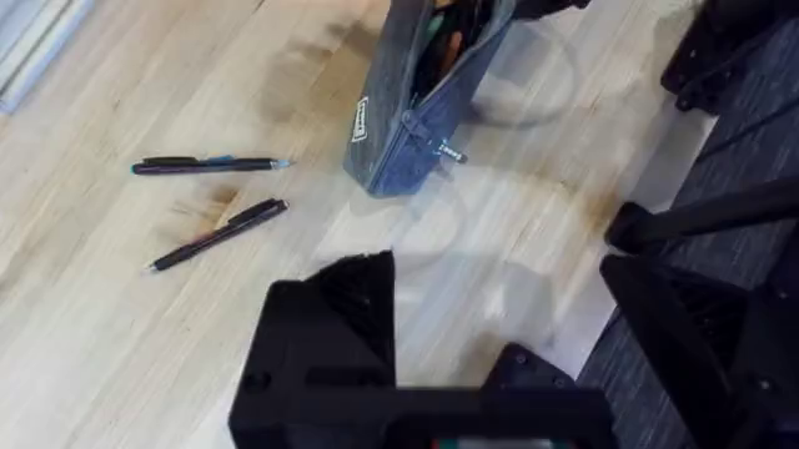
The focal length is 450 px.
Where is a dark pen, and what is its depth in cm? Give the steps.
Pixel: (267, 210)
Opposite edges: (147, 268), (285, 201)
Size in pixels = sqrt((285 - 147)^2 + (268 - 201)^2) = 153 px
True size ≈ 13.7 cm
Depth = focal length * true size / size in pixels = 450 * 13.7 / 153 = 40.3 cm
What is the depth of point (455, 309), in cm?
42.2
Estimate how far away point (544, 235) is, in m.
0.433
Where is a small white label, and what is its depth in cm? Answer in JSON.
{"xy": [358, 132], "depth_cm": 39.3}
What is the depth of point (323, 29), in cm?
45.2
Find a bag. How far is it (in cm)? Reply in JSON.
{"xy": [412, 107], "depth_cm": 36.0}
